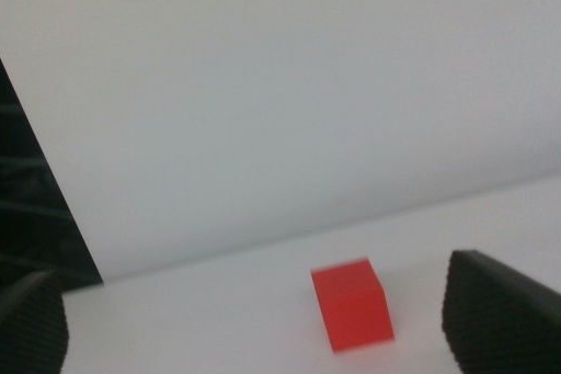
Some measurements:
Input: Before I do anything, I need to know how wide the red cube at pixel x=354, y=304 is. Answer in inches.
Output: 1.9 inches
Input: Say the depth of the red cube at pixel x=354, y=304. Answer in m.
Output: 0.380 meters
